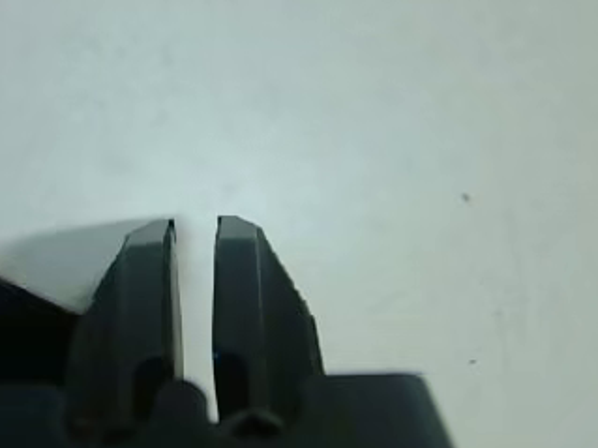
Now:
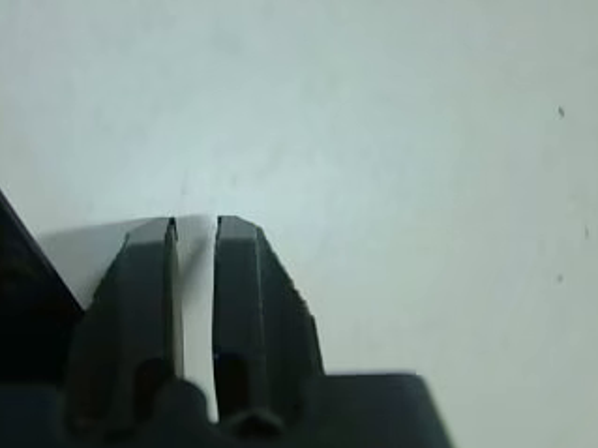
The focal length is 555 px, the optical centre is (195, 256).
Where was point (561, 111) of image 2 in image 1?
[463, 201]
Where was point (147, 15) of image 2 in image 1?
[30, 145]
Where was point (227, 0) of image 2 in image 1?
[116, 123]
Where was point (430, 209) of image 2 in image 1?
[333, 307]
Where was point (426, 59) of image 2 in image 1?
[324, 163]
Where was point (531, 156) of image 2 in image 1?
[434, 247]
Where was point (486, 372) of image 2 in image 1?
out of view
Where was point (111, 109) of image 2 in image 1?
out of view
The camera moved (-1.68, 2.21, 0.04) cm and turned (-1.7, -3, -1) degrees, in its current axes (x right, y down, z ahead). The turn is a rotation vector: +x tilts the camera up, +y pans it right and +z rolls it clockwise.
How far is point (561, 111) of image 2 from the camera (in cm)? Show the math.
Match in image 1: (463, 201)
Lens distortion: small
With the camera's turn undone = (463, 201) rotated by (1.7, 3, 1) degrees = (502, 188)
Shift in y = 188 - 111 = 77 px
Pixels from centre = 188 - 256 = -68 px
Depth = (focal length * move down - pixels from centre * move ahead) / shift = (555 * 2.21 - (-68) * 0.04) / 77 = (1226.55 - (-2.72)) / 77 = 1229.27 / 77 = 16.0 cm
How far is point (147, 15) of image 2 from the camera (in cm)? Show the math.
Match in image 1: (30, 145)
Lens distortion: small
With the camera's turn undone = (30, 145) rotated by (1.7, 3, 1) degrees = (62, 127)
Shift in y = 127 - 15 = 112 px
Pixels from centre = 127 - 256 = -129 px
Depth = (focal length * move down - pixels from centre * move ahead) / shift = (555 * 2.21 - (-129) * 0.04) / 112 = (1226.55 - (-5.16)) / 112 = 1231.71 / 112 = 11.0 cm
